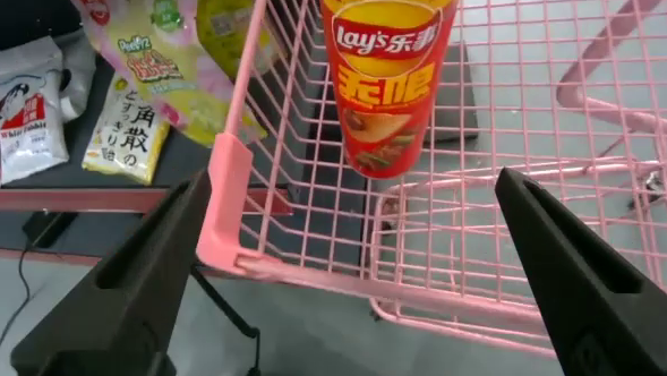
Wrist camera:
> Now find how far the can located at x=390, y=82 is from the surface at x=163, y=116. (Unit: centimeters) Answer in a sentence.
The distance from the surface at x=163, y=116 to the can located at x=390, y=82 is 35.3cm.
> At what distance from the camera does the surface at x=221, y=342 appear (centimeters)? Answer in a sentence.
The distance from the camera to the surface at x=221, y=342 is 93.0cm.
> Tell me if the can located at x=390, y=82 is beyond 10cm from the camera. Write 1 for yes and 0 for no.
1
